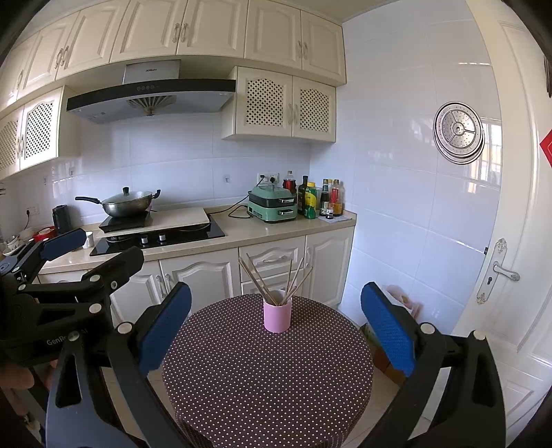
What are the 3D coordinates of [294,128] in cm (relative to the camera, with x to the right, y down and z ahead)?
(11.9, -62.0, 125.7)

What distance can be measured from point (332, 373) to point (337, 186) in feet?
3.98

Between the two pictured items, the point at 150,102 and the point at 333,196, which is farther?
the point at 333,196

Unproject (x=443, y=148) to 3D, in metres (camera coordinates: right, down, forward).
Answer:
(0.814, -0.372, 0.735)

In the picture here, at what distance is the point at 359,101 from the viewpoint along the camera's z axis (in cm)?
114.3

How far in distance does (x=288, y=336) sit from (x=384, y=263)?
35.16 inches

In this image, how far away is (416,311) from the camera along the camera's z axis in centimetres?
94.0

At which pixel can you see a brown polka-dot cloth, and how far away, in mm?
[266,379], 406 mm

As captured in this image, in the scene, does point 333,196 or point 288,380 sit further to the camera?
point 333,196

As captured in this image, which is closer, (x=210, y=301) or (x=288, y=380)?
(x=288, y=380)

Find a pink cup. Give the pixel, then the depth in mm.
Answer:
(277,317), 547 mm

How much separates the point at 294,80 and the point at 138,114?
103.7 cm

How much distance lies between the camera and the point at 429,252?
89.2 cm

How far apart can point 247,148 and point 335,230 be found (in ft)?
2.79

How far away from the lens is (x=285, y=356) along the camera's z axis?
0.48 m

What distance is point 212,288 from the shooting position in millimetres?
1038

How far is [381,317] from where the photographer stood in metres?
0.09

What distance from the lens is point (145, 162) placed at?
117.9 centimetres

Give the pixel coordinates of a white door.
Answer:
(511, 241)

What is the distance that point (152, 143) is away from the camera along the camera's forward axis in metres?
1.16
